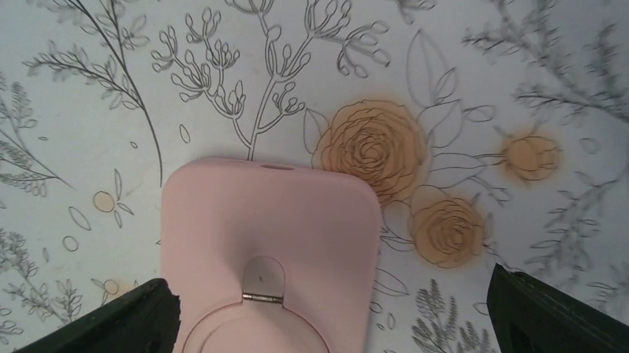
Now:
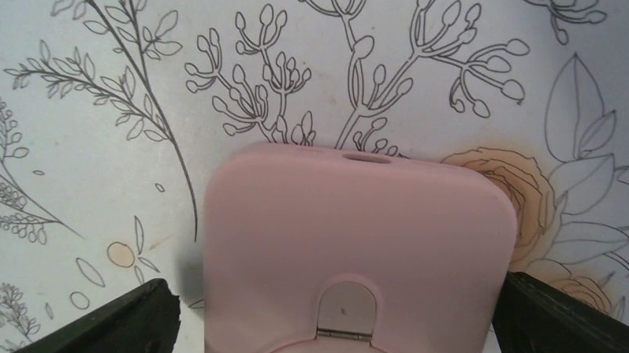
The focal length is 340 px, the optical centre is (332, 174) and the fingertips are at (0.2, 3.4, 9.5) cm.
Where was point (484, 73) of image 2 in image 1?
[358, 47]
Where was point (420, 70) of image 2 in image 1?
[314, 46]
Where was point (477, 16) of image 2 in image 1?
[348, 8]
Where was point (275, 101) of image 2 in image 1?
[215, 74]
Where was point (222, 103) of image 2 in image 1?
[178, 78]
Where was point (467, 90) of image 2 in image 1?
[348, 59]
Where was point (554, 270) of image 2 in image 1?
[434, 194]
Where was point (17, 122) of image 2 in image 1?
[30, 100]
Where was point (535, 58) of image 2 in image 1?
[392, 34]
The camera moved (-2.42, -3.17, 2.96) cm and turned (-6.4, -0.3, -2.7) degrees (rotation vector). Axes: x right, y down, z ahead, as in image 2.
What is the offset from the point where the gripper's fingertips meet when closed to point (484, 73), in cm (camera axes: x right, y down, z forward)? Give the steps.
Match in image 1: (358, 47)
Lens distortion: small
Without the rotation = (358, 47) rotated by (6.4, 0.3, 2.7) degrees = (368, 3)
Parallax in x = 368 - 484 = -116 px
Pixels from centre = 368 - 332 = 36 px
Depth = (focal length * move right - pixels from centre * move ahead) / parallax = (340 * (-2.42) - 36 * 2.96) / (-116) = (-822.8 - 106.56) / (-116) = -929.36 / (-116) = 8.0 cm
Right of the camera = (x - centre x) * depth / focal length = (484 - 332) * 8.0 / 340 = 3.6 cm
Down from the camera = (y - centre y) * depth / focal length = (73 - 174) * 8.0 / 340 = -2.4 cm
Offset = (right, down, depth) - fingertips = (3.6, -2.4, 8.0) - (0.2, 3.4, 9.5) = (3.4, -5.8, -1.5) cm
Would closing now pinch that exact spot? no
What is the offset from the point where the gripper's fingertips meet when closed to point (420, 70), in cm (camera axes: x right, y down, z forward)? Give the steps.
Match in image 1: (314, 46)
Lens distortion: small
Without the rotation = (314, 46) rotated by (6.4, 0.3, 2.7) degrees = (322, 0)
Parallax in x = 322 - 420 = -98 px
Pixels from centre = 322 - 332 = -10 px
Depth = (focal length * move right - pixels from centre * move ahead) / parallax = (340 * (-2.42) - (-10) * 2.96) / (-98) = (-822.8 - (-29.6)) / (-98) = -793.2 / (-98) = 8.1 cm
Right of the camera = (x - centre x) * depth / focal length = (420 - 332) * 8.1 / 340 = 2.1 cm
Down from the camera = (y - centre y) * depth / focal length = (70 - 174) * 8.1 / 340 = -2.5 cm
Offset = (right, down, depth) - fingertips = (2.1, -2.5, 8.1) - (0.2, 3.4, 9.5) = (1.9, -5.9, -1.4) cm
Would closing now pinch that exact spot? no
